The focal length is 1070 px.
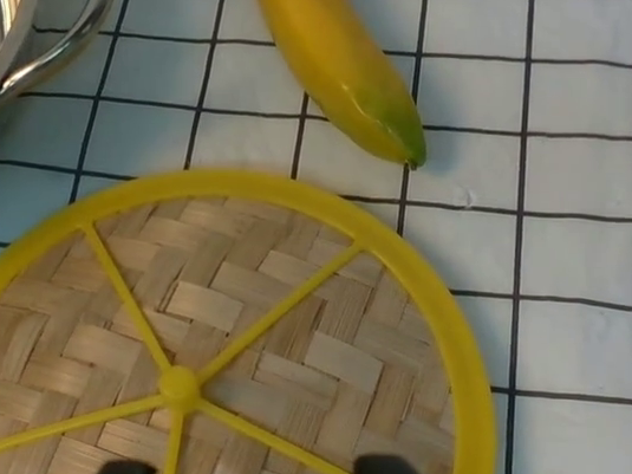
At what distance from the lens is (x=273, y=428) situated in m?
0.38

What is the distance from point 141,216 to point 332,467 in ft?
0.44

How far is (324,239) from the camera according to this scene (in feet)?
1.42

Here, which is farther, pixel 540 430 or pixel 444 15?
pixel 444 15

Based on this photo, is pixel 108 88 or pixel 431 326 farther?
pixel 108 88

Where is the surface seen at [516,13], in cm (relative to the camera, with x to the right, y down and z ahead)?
(9.1, -10.2, 50.5)

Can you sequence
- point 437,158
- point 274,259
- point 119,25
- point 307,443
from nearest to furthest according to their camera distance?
1. point 307,443
2. point 274,259
3. point 437,158
4. point 119,25

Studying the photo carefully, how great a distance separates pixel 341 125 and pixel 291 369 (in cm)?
12.1

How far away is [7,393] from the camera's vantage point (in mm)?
402

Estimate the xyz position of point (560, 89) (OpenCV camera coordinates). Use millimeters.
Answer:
(106, -64, 483)

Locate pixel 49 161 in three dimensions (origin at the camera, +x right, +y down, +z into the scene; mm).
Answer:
(-121, -35, 480)

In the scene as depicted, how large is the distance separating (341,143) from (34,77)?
0.14m

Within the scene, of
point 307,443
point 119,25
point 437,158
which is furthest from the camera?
point 119,25

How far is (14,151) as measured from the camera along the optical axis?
1.586ft

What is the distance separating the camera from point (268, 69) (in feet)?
1.63

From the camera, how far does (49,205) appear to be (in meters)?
0.47

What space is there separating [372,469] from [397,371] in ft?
0.96

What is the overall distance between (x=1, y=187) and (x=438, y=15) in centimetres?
21.6

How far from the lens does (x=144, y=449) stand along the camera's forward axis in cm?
38.1

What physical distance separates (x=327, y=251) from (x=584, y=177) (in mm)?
115

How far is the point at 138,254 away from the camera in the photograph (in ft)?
1.41

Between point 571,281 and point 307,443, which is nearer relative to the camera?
point 307,443

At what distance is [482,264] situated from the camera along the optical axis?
44.4 cm
